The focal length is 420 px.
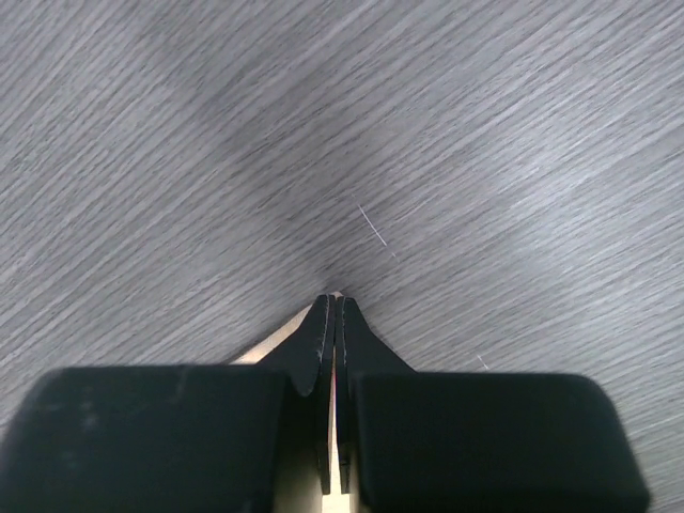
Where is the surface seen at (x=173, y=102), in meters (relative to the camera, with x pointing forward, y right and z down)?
(0.137, -0.056, -0.051)

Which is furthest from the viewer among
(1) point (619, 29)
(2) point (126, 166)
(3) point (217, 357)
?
(3) point (217, 357)

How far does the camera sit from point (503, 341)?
150mm

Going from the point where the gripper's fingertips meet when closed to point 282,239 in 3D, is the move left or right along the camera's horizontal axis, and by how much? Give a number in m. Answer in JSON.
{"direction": "left", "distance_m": 0.019}

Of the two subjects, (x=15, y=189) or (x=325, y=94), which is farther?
(x=15, y=189)

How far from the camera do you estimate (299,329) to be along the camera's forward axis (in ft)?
0.354

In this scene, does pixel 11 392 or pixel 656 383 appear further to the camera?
pixel 11 392

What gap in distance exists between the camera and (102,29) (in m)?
0.132

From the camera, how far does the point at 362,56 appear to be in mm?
126

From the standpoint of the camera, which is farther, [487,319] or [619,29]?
[487,319]

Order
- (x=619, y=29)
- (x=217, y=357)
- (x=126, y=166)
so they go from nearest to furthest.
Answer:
(x=619, y=29), (x=126, y=166), (x=217, y=357)

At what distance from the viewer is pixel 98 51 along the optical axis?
135mm

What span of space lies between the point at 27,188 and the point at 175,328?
0.075m

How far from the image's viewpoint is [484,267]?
142 millimetres

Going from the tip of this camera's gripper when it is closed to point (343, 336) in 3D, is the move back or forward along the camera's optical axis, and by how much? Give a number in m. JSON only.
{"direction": "back", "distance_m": 0.046}

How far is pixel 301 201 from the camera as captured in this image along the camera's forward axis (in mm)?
142

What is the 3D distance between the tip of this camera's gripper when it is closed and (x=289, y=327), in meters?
0.022

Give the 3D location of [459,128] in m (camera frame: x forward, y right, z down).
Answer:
(0.129, 0.036, -0.039)

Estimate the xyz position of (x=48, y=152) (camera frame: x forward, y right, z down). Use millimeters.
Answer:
(148, -105, -37)

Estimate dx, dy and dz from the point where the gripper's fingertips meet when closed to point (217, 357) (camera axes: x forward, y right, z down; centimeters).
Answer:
(1.7, -4.8, 2.3)

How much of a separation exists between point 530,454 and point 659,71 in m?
0.134

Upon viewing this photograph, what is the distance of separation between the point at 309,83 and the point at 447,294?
8.4cm

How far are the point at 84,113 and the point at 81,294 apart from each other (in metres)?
0.070

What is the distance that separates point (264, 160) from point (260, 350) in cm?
7.2

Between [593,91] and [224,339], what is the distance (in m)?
0.150

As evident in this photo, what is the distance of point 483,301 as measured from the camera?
146 mm

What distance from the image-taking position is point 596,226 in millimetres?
133
